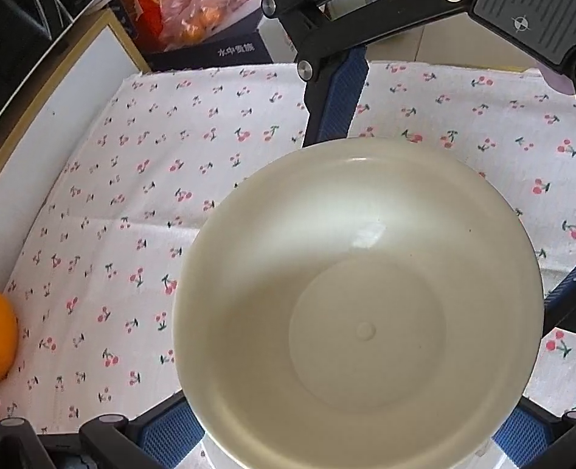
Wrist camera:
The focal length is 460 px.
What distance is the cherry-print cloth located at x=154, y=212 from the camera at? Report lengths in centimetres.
39.0 centimeters

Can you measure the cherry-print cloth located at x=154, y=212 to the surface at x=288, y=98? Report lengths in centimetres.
15.7 centimeters

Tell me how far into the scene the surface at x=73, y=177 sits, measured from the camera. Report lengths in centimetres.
48.1 centimeters

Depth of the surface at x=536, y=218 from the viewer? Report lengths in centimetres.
25.9 centimeters

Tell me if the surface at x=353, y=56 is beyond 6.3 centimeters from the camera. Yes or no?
Yes

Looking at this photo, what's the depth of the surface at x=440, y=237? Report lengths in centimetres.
11.6 centimeters

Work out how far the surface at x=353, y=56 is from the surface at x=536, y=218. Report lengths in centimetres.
19.5 centimeters

